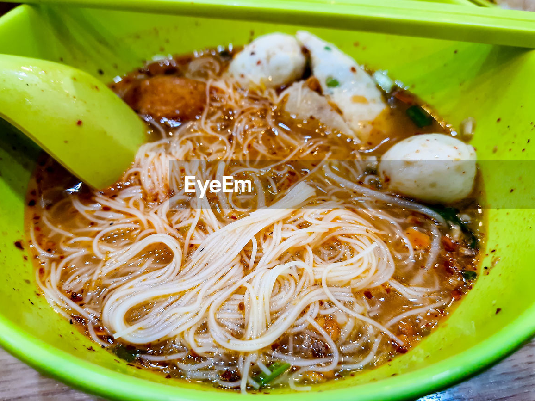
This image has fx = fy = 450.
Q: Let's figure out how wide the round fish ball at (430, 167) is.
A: 30 millimetres
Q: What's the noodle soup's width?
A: 137 millimetres
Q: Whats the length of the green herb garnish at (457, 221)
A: 18 millimetres
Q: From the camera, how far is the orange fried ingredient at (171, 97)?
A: 168 millimetres
